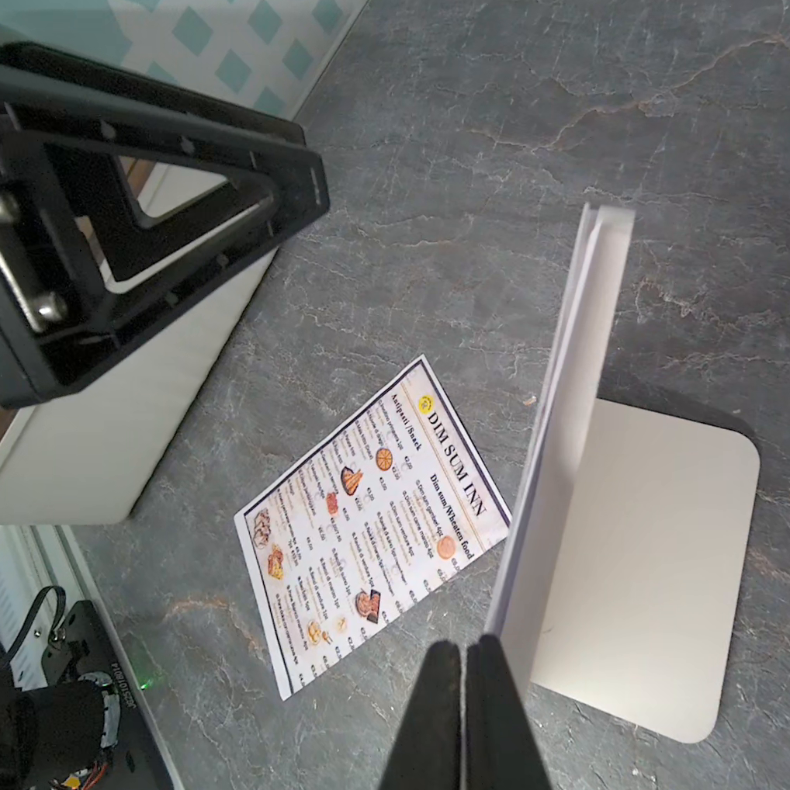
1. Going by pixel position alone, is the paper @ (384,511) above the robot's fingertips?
yes
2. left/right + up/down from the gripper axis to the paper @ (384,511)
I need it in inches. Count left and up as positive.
[2.3, -6.1]
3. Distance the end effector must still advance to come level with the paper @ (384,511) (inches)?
9.3
